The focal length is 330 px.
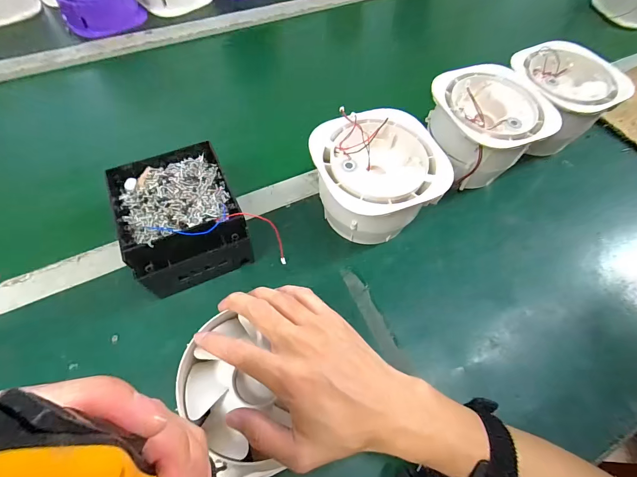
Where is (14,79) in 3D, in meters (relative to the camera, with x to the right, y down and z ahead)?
(-0.511, -0.269, 0.564)

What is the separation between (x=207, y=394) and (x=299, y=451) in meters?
0.089

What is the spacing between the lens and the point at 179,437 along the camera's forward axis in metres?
0.121

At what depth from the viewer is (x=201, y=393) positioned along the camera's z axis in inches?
9.87

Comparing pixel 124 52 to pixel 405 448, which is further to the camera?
pixel 124 52

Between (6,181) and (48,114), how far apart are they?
150mm

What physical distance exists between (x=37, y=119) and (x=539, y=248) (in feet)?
2.762

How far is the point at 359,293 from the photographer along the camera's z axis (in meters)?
0.377

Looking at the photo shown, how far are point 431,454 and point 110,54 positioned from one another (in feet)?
2.496

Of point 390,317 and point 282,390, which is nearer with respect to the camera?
point 282,390

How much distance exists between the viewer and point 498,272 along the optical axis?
0.391m

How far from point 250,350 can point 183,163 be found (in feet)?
0.857

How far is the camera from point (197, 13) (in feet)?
2.194

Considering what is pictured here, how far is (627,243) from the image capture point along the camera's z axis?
449 millimetres

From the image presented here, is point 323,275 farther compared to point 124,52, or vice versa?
point 124,52

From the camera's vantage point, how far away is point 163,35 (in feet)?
2.059

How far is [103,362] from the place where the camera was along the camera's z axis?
33.3cm

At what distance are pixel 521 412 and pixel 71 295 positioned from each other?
19.27 inches

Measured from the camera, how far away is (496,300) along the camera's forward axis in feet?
1.233

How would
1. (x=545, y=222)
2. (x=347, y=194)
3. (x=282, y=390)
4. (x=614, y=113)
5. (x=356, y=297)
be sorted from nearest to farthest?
1. (x=282, y=390)
2. (x=347, y=194)
3. (x=356, y=297)
4. (x=545, y=222)
5. (x=614, y=113)

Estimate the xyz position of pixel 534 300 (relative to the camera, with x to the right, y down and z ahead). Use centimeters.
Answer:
(25.2, 7.3, 37.5)

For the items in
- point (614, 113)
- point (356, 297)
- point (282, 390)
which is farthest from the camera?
point (614, 113)

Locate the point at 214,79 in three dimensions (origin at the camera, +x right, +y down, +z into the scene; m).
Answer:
(-0.220, -0.338, 0.704)
